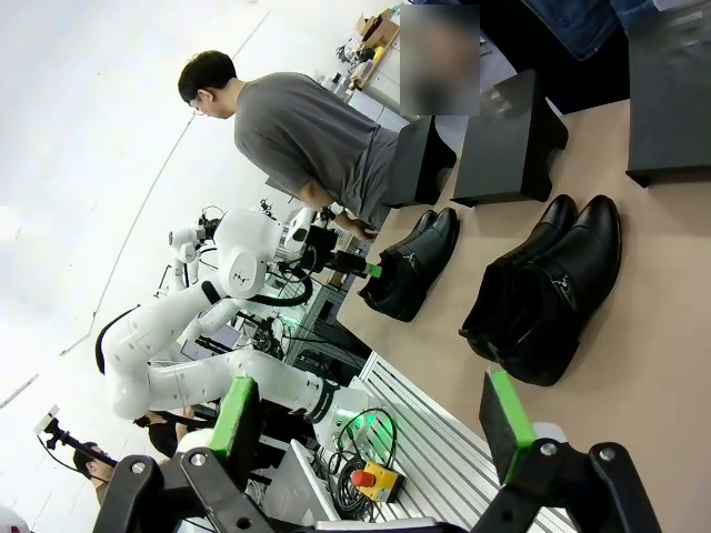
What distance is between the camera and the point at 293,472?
113.7 cm

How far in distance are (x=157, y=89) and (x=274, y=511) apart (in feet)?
10.436

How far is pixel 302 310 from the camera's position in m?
2.195

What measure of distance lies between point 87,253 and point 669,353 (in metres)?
3.637

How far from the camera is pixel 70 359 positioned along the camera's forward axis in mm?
2819

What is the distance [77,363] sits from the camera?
2828 millimetres

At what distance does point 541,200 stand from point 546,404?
0.349 m

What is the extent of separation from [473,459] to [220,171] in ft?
9.949

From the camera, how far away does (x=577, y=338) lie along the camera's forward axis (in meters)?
0.437

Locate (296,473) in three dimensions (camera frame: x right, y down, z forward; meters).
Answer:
(-0.183, 0.606, 1.113)

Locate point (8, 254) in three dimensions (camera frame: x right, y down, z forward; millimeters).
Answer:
(-3062, -172, 2579)

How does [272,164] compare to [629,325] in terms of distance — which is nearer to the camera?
[629,325]

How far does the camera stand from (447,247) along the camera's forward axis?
2.719 feet

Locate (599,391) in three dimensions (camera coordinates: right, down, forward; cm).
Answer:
(27.3, 13.2, 38.2)

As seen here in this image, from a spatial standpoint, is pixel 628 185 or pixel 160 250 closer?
pixel 628 185

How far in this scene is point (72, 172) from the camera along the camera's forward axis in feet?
8.852

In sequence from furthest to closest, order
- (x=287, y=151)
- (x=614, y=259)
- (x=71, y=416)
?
(x=71, y=416)
(x=287, y=151)
(x=614, y=259)

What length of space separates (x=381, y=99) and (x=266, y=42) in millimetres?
1151

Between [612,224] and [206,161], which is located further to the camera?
[206,161]

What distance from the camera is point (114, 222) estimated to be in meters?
2.918

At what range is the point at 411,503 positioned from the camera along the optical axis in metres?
0.733

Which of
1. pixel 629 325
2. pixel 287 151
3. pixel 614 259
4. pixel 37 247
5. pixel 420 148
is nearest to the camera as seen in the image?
pixel 629 325

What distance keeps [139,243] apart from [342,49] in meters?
2.429
